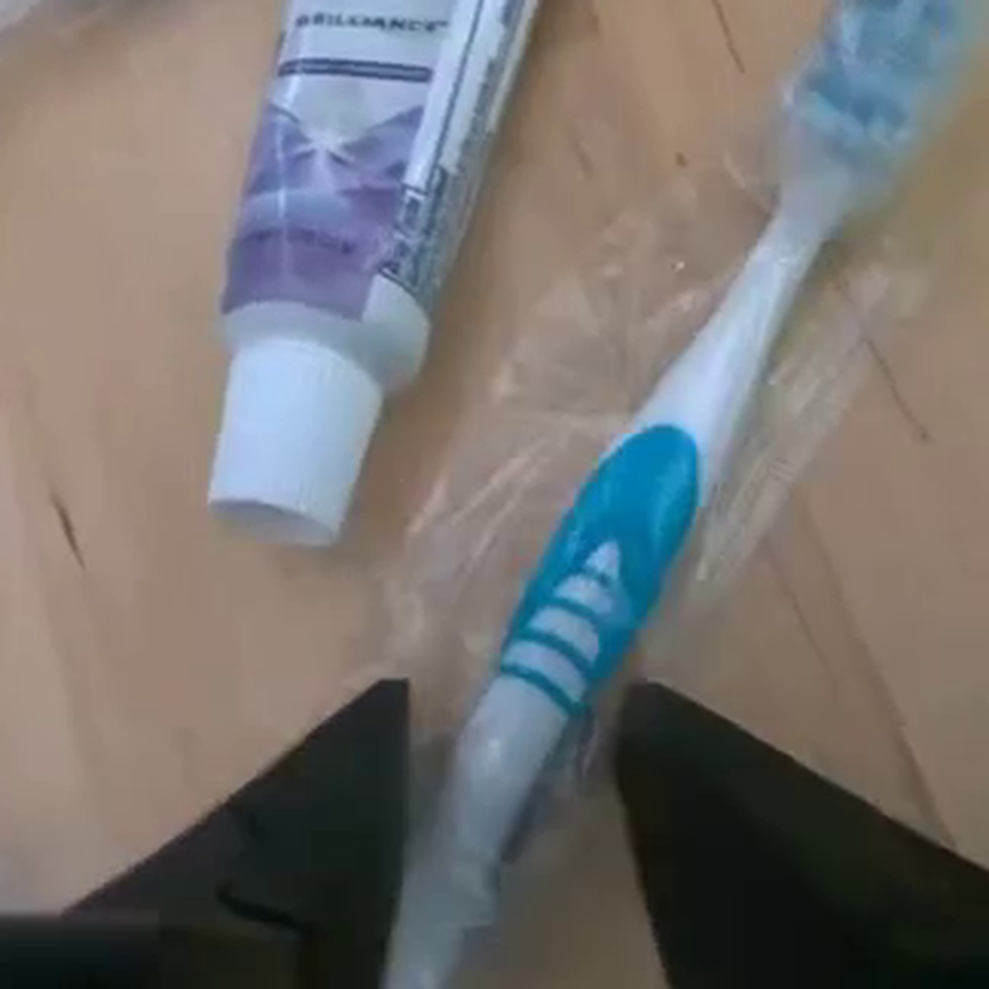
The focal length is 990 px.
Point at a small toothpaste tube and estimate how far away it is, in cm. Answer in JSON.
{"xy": [395, 59], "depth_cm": 9.7}
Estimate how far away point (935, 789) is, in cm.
9.7
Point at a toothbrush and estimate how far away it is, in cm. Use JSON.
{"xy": [874, 80], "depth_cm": 9.5}
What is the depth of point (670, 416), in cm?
10.0
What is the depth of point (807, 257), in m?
0.104
